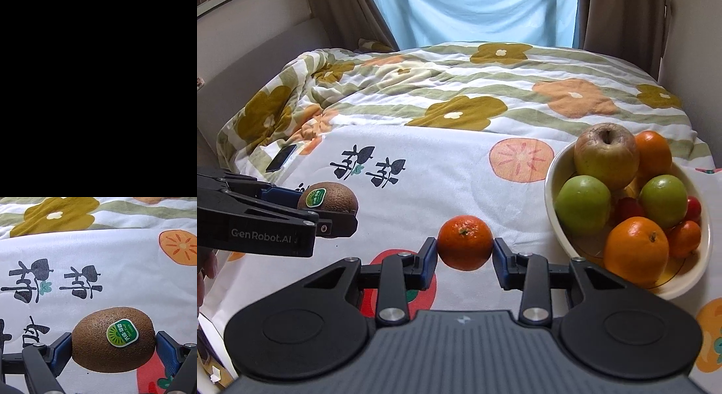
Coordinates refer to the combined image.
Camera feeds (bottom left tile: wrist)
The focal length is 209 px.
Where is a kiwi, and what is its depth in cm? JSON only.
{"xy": [114, 339], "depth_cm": 12.9}
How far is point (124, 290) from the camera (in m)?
0.259
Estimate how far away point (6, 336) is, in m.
0.208
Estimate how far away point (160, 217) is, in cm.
66.3
